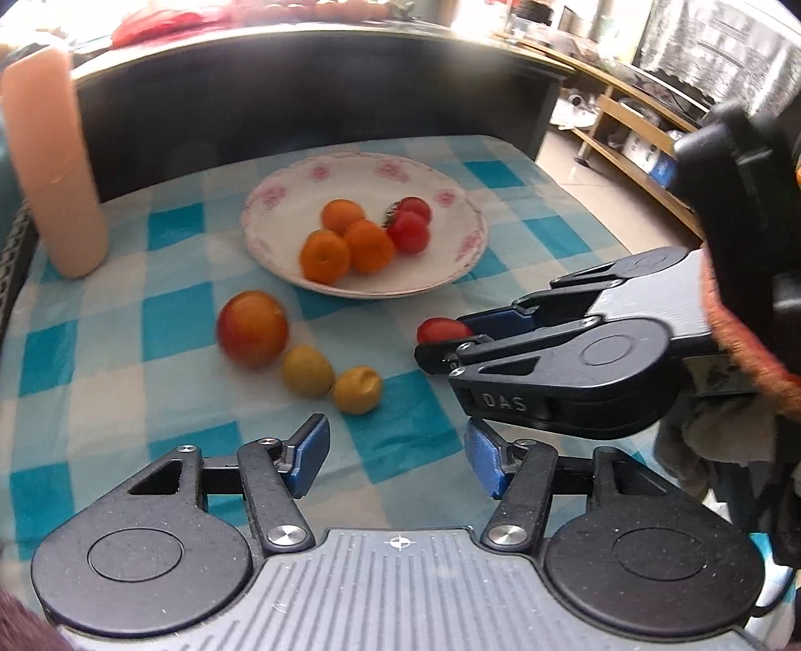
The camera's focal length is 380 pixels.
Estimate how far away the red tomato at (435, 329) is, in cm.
22.5
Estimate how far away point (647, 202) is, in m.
1.148
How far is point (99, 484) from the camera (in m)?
0.141
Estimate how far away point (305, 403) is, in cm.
19.8
